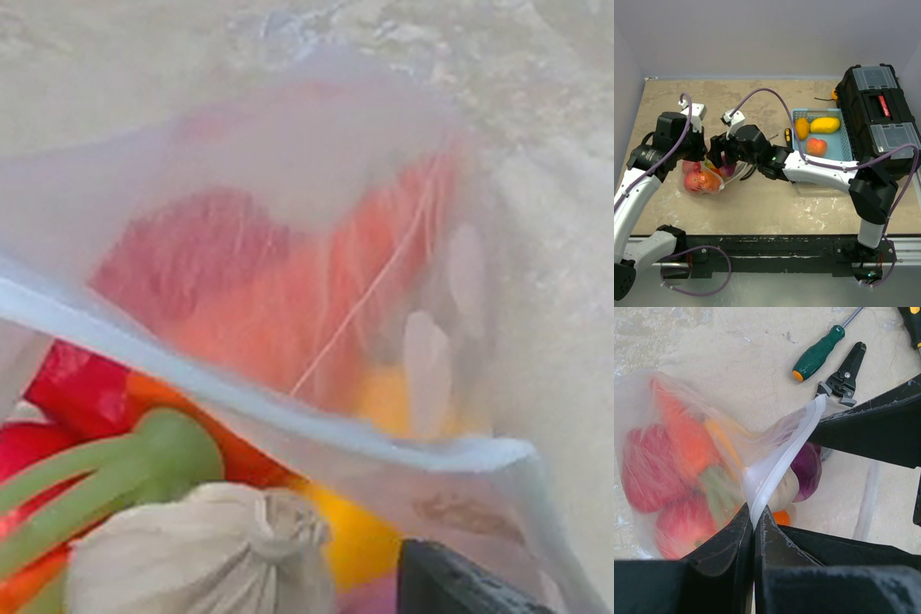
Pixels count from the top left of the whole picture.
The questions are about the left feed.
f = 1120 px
Query: Is pixel (550,473) in excess of 16 centimetres from the lens?
1) No
2) Yes
Result: 2
Query: Taking depth into account, what's the distance between pixel (550,473) and pixel (290,27)?
1) 32.0 centimetres
2) 18.7 centimetres
3) 6.3 centimetres
4) 10.9 centimetres
Result: 2
Query: Which of pixel (76,65) and pixel (610,158) is at the greater distance from the camera?
1) pixel (610,158)
2) pixel (76,65)
Result: 2
Query: Estimate how far from the lens pixel (290,27) is.
1) 76.9 centimetres
2) 40.9 centimetres
3) 144.2 centimetres
Result: 2
Query: i need the depth for pixel (171,558)
1) 27.8 centimetres
2) 17.7 centimetres
Result: 2
Query: Estimate the distance between the camera and pixel (326,27).
1) 90.2 centimetres
2) 134.6 centimetres
3) 40.5 centimetres
4) 60.5 centimetres
Result: 3
Query: From the camera, how far is pixel (368,84)?
1) 19.1 centimetres
2) 39.1 centimetres
Result: 2
